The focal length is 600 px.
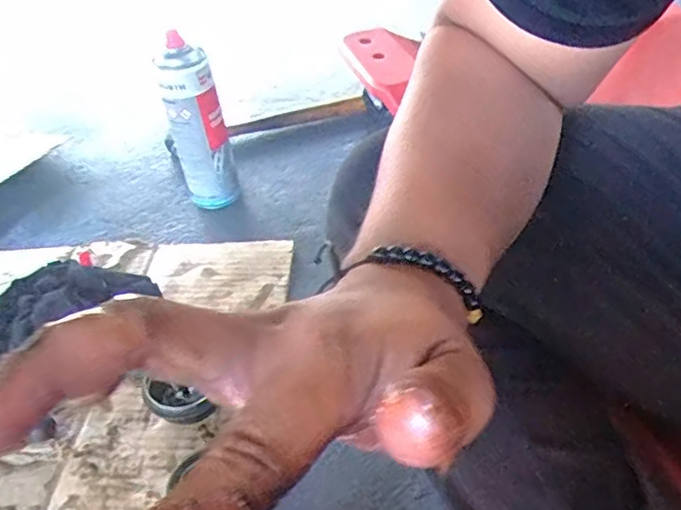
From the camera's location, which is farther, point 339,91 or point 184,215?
point 339,91

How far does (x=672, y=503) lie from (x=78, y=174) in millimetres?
807

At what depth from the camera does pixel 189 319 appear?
173mm

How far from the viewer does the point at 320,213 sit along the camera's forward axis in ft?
2.46

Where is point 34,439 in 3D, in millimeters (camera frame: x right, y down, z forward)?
(-272, 164, 532)

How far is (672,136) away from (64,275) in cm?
59.5

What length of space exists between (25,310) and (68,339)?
0.55m

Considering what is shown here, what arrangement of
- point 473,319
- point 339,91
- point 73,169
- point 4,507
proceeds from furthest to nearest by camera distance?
point 339,91
point 73,169
point 4,507
point 473,319

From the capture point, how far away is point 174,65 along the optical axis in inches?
25.61

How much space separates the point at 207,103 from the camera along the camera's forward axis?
2.270 ft

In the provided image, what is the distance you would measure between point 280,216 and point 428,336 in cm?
57.5

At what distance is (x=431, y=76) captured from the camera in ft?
1.12

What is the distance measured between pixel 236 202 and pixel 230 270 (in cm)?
12.9

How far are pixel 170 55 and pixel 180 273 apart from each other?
239 mm

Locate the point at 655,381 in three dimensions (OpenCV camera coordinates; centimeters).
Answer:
(19.3, 7.8, 36.6)

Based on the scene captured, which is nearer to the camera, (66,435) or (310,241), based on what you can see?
(66,435)

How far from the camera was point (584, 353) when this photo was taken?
14.96 inches

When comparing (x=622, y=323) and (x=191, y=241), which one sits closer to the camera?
(x=622, y=323)

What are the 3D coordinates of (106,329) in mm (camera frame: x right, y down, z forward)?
(-61, 20, 156)

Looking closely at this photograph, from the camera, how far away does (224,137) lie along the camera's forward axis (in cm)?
75.3

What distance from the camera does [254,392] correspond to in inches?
6.41

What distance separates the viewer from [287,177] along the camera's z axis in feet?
2.62

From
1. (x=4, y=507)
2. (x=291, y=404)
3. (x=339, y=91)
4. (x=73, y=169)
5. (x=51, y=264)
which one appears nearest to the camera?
(x=291, y=404)
